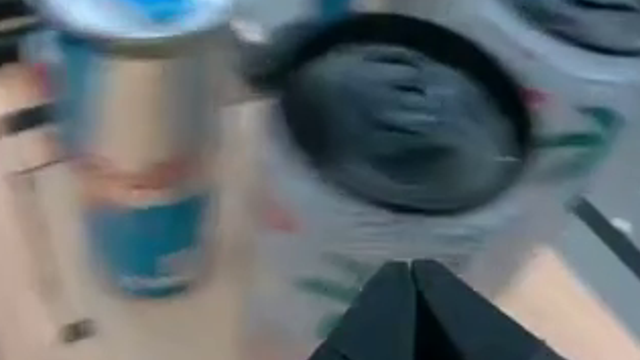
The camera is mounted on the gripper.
What is the distance between the camera and the spot at pixel column 322, row 135? Answer in centimetres.

12.2cm

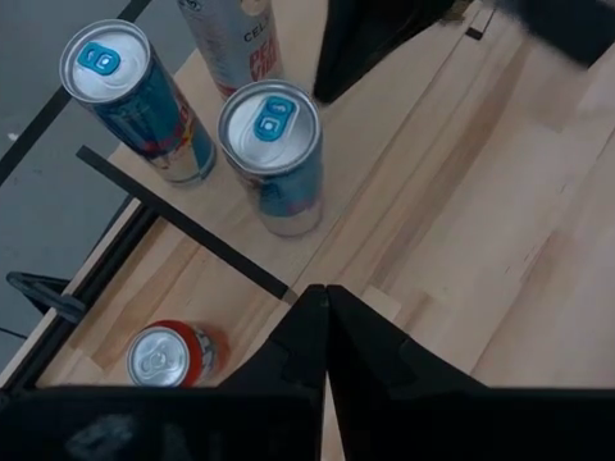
What is the distance between the camera and the spot at pixel column 445, row 309? Answer in centimetres.

44.8cm

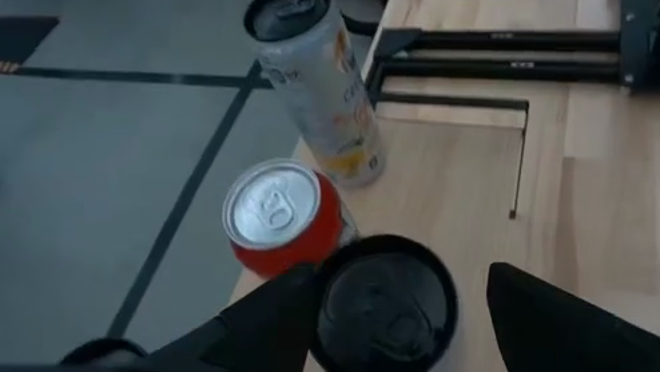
What is the distance between the camera and the spot at pixel column 10, row 15? Answer in centimetres.

334.4cm

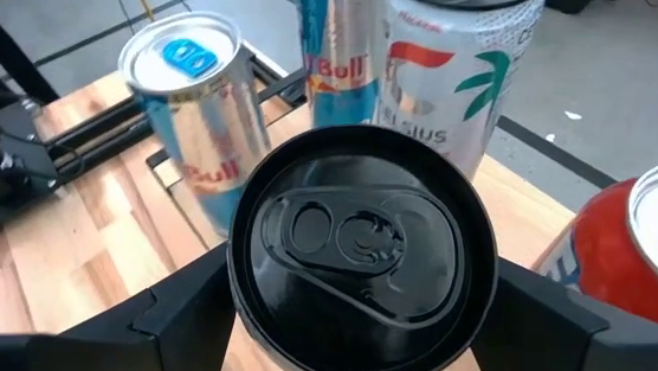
What is the distance between the camera and the spot at pixel column 263, row 20? Answer in centimetres.

218.5cm

